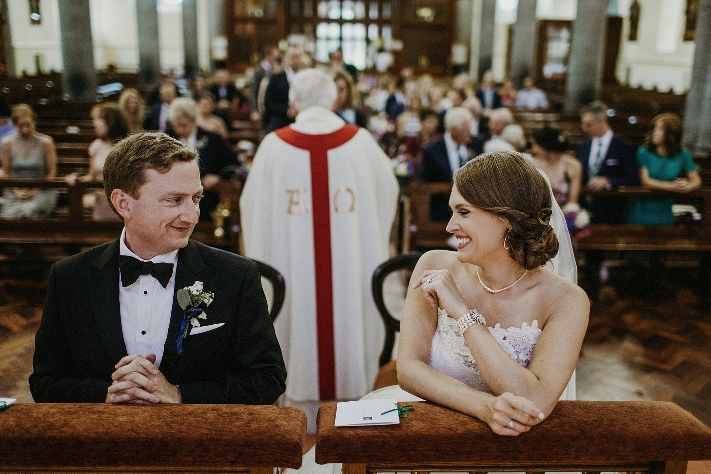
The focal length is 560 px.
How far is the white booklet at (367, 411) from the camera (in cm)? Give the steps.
Edge pixels: (335, 414), (398, 412)
Physical size ≈ 14.6 cm
Apparent size = √((398 − 335)² + (414 − 412)²) = 63 px
Distance = focal length × physical size / apparent size = 560 × 14.6 / 63 = 129.8 cm
